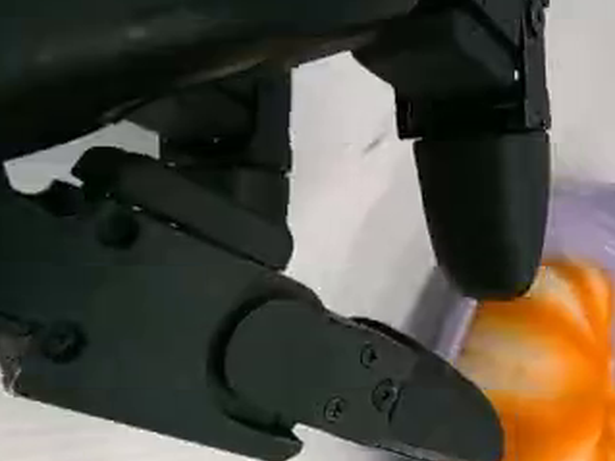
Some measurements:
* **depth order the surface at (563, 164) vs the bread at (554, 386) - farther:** the surface at (563, 164)
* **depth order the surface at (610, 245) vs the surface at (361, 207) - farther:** the surface at (610, 245)
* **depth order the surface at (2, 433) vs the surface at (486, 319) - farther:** the surface at (486, 319)
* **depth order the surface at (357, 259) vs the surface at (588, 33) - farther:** the surface at (588, 33)
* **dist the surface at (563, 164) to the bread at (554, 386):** 0.115m
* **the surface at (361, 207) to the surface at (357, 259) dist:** 0.018m
